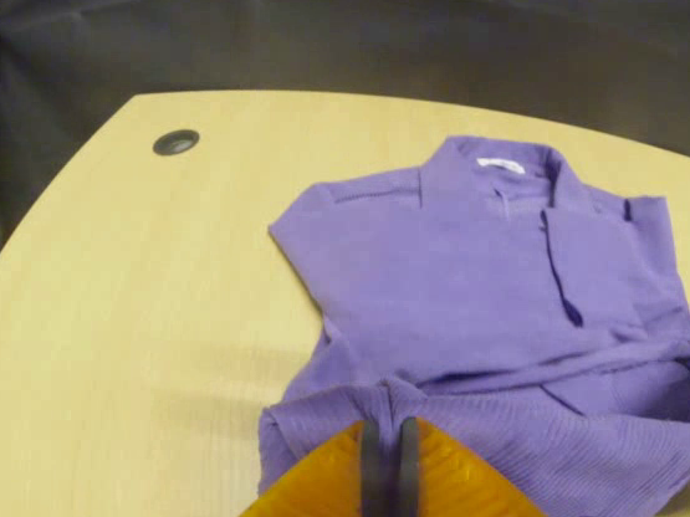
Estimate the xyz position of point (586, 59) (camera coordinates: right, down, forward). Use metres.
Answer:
(0.324, -0.320, 0.411)

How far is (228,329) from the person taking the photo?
0.277 meters

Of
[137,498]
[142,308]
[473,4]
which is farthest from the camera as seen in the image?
[473,4]

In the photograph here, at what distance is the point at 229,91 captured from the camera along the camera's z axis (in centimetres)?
55.3

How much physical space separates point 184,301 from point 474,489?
0.261 m

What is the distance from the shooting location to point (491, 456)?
0.450ft

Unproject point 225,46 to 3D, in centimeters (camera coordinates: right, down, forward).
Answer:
(-18.6, -35.4, 49.4)

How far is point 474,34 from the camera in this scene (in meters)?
0.432

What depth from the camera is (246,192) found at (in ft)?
1.271

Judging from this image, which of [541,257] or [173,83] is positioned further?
[173,83]

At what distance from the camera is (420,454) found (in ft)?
0.375

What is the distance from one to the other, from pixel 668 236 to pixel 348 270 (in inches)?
13.05

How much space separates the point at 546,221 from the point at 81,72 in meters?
0.788

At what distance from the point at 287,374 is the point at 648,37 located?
0.634 metres

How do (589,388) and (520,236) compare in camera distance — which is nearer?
(589,388)

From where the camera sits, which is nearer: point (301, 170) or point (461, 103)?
point (301, 170)

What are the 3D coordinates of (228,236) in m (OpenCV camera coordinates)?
(-0.104, -0.022, 0.343)

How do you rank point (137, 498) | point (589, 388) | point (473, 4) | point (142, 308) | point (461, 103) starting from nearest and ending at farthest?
point (137, 498), point (589, 388), point (142, 308), point (473, 4), point (461, 103)

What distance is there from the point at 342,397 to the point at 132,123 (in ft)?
1.770

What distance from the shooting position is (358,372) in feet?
0.780

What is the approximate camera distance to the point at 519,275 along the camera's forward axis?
0.976 ft

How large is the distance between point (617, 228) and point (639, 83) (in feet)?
1.041

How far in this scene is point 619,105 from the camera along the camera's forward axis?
454 millimetres
